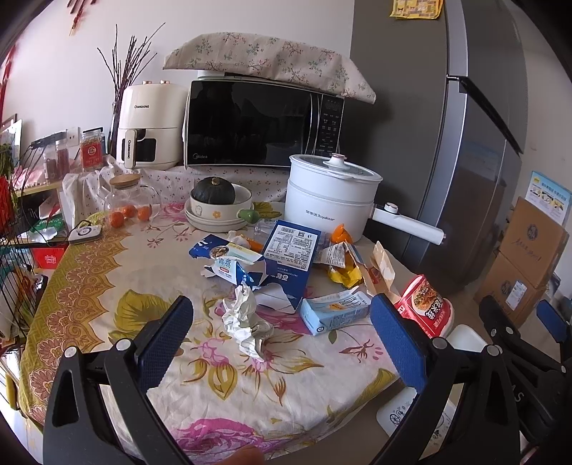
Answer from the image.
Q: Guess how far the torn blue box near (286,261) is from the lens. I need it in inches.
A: I'd say 14.6 in.
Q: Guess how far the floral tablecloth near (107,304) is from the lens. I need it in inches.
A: I'd say 10.2 in.
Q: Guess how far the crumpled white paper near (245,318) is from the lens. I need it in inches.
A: I'd say 9.8 in.
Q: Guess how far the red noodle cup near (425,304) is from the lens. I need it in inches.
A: I'd say 10.0 in.
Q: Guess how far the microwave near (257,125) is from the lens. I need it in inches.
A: I'd say 22.1 in.
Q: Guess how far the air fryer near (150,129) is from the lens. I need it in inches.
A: I'd say 20.9 in.
